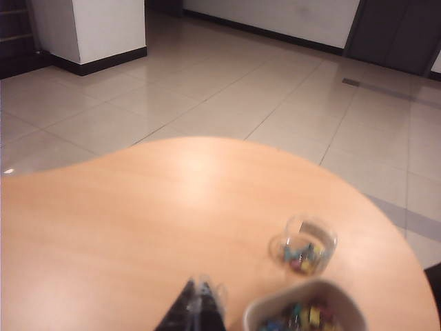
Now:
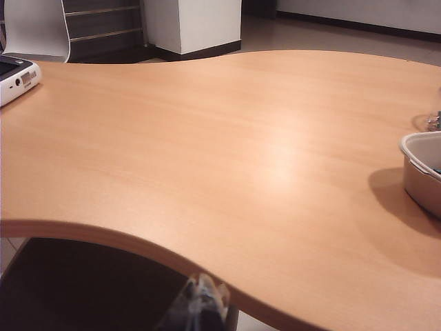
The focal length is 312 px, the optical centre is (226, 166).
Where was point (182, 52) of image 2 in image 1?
[81, 62]
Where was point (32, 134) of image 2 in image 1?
out of view
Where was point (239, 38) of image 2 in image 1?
[144, 44]
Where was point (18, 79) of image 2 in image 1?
out of view
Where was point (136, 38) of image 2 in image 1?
[25, 43]
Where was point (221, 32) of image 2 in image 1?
[124, 39]
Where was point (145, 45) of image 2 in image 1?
[37, 52]
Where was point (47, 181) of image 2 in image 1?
out of view
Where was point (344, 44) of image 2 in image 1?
[247, 52]
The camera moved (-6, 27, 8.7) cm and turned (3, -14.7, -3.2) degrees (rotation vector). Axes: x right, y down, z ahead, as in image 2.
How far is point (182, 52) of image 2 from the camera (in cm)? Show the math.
Same point in image 1: (81, 62)
Lens distortion: small
Without the rotation = (81, 62) rotated by (-3, 14.7, 3.2) degrees = (176, 82)
Disparity in y = 82 - 52 = 30 px
Pixels from centre = 82 - 166 = -84 px
Depth = (focal length × move down - pixels from centre × move ahead) / disparity = (312 × 27 - (-84) × 8.7) / 30 = (8424 - (-730.8)) / 30 = 9154.8 / 30 = 305.2 cm
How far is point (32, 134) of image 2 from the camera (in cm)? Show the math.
Same point in image 1: out of view, so can't triangulate
Depth by eye ≈ 43.1 cm
